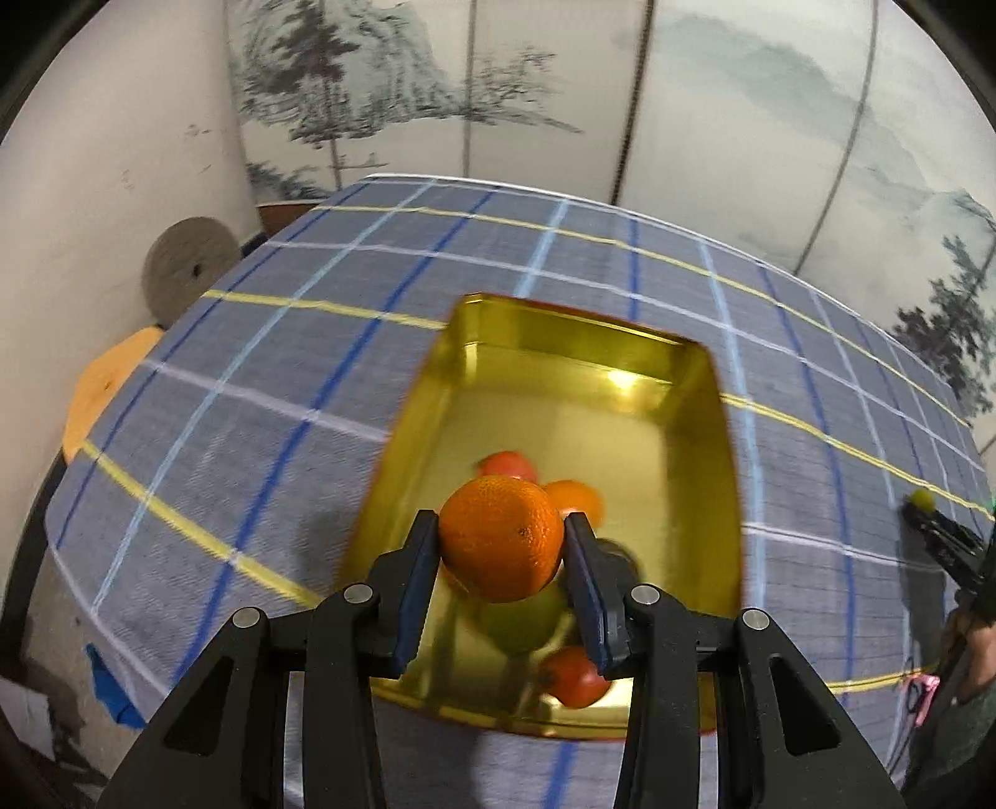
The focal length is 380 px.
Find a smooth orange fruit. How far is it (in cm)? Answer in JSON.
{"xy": [499, 526], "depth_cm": 10.3}
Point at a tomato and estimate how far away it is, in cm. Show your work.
Location: (513, 465)
Endpoints: (479, 461), (535, 468)
Apparent size = √((535 - 479)² + (468 - 461)²) = 56 px
Physical size ≈ 3.0 cm
Distance from the camera = focal length × physical size / apparent size = 380 × 3.0 / 56 = 20.4 cm
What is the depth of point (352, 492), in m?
0.210
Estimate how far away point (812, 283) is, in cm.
68.0
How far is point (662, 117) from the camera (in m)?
0.557
